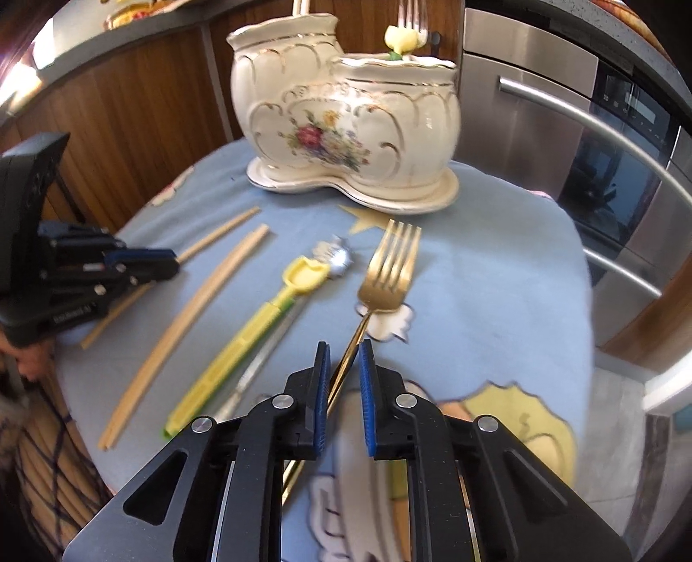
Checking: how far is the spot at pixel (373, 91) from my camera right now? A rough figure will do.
Maybe 12 cm.
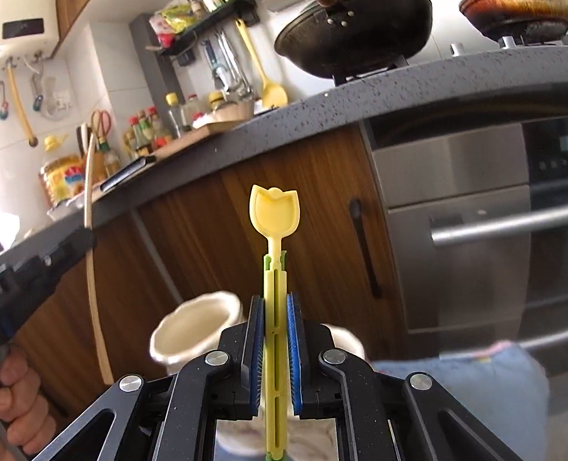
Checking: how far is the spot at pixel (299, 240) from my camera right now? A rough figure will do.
Maybe 42 cm.
